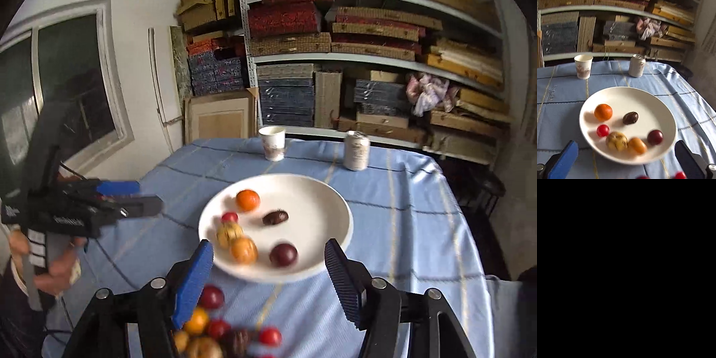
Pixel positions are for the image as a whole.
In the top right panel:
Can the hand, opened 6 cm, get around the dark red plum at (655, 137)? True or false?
True.
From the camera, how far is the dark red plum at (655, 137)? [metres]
The depth is 0.272 m.
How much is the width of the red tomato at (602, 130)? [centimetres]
Looks like 3.1 cm.
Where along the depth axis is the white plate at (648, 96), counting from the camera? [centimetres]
39.4 cm from the camera.
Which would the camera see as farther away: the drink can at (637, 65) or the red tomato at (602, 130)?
The drink can sits farther back.
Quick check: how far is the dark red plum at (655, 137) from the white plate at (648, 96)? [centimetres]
The distance is about 16.1 cm.
